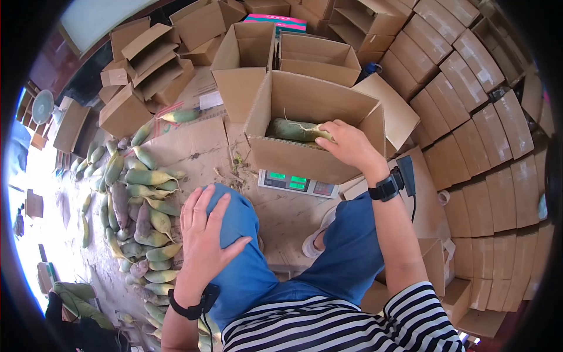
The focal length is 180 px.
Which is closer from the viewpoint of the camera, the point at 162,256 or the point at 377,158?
the point at 377,158

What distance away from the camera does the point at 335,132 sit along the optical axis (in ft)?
1.07

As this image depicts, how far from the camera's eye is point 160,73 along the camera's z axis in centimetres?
63.7

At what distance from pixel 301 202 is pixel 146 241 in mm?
694

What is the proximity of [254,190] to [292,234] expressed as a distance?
238 mm

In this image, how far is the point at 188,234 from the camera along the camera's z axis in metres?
0.24

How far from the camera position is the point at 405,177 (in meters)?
0.26

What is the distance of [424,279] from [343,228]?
8.67 inches

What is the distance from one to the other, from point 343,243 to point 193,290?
0.31 meters

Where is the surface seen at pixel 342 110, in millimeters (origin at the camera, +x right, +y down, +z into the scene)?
(191, -222, 538)

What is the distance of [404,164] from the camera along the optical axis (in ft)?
0.88

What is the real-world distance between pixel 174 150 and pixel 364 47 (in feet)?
3.28

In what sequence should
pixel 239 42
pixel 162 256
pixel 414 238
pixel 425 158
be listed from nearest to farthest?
pixel 414 238
pixel 162 256
pixel 239 42
pixel 425 158

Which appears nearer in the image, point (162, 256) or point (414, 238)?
point (414, 238)

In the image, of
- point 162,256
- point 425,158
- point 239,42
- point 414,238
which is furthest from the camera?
point 425,158

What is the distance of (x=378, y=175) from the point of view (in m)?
0.28

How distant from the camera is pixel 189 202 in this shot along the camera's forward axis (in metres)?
0.25

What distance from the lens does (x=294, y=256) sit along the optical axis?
0.71 m

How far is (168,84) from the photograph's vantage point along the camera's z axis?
693 millimetres

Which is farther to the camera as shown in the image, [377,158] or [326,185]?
[326,185]

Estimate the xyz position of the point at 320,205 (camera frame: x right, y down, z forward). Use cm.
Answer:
(15.6, 11.7, 76.6)

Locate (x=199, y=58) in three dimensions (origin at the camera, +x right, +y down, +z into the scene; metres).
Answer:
(-0.490, -0.693, 0.789)

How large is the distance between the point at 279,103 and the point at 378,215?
1.542 feet
